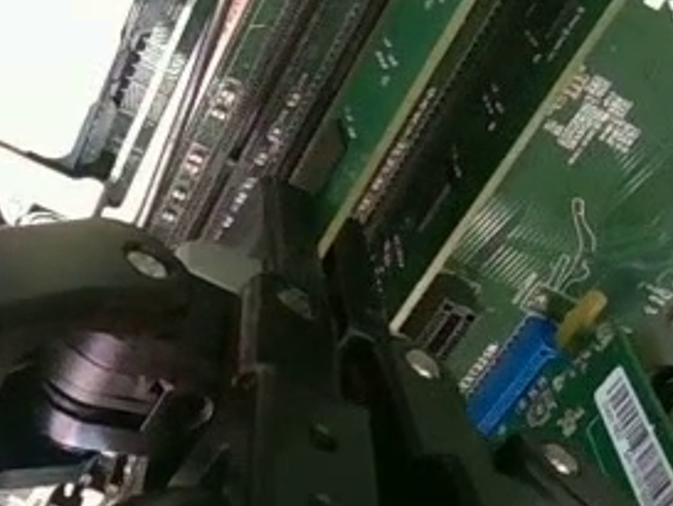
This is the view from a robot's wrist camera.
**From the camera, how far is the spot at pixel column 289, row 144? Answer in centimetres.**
approx. 17.2 cm

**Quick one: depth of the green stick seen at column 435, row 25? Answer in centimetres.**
approx. 15.1 cm

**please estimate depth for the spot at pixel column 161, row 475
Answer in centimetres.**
approx. 11.2 cm

